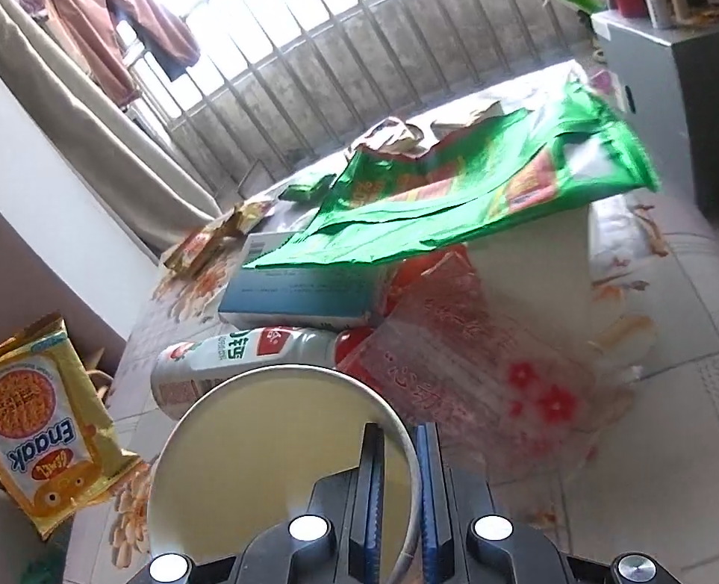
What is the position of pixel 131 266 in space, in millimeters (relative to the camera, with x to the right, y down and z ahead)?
(-676, -83, 1239)

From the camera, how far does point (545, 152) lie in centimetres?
22.1

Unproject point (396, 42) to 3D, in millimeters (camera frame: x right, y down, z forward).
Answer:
(142, -1139, 1862)

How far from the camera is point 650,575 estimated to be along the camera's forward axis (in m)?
0.05

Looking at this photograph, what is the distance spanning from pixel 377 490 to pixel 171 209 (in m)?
1.45

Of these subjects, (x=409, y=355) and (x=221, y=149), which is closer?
(x=409, y=355)

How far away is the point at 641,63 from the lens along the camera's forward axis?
0.72 metres

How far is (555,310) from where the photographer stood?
21.1 cm

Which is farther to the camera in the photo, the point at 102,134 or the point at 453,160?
the point at 102,134

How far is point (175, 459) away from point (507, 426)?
0.496 feet

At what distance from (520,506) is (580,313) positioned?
0.322 feet

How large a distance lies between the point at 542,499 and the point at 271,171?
2359 millimetres

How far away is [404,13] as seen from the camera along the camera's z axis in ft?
5.79

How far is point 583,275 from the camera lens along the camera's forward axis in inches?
8.00

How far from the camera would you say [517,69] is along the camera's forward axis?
1848 millimetres

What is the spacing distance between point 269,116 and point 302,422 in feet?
7.46

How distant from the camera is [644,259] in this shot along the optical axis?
0.24 m

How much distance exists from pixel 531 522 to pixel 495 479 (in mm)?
31

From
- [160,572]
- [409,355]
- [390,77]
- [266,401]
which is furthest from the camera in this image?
[390,77]

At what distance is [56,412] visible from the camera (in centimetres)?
20.8

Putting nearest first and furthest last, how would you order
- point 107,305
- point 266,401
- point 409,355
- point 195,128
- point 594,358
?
1. point 266,401
2. point 594,358
3. point 409,355
4. point 107,305
5. point 195,128

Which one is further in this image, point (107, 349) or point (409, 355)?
point (107, 349)

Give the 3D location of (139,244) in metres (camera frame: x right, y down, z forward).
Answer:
(-0.683, -0.155, 1.304)
